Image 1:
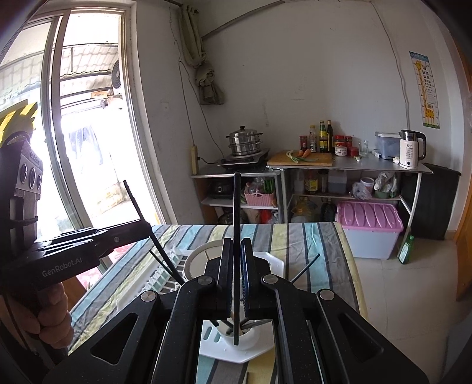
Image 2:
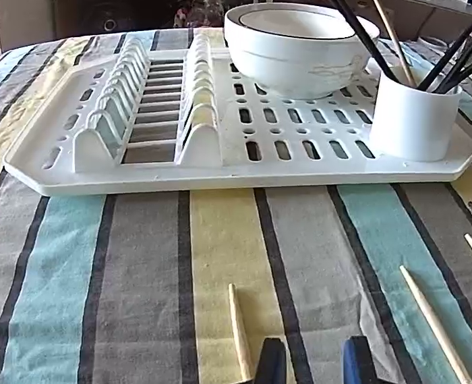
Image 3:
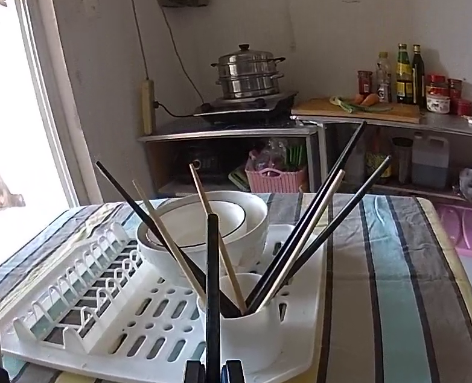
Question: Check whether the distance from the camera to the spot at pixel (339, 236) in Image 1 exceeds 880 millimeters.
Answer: No

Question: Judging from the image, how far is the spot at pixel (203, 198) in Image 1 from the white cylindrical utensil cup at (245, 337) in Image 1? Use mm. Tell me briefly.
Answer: Roughly 1434 millimeters.

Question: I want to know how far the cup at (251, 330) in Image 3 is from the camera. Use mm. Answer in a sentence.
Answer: The cup at (251, 330) in Image 3 sits about 271 millimeters away.

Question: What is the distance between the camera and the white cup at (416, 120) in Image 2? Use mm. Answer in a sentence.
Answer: The depth is 291 millimeters.

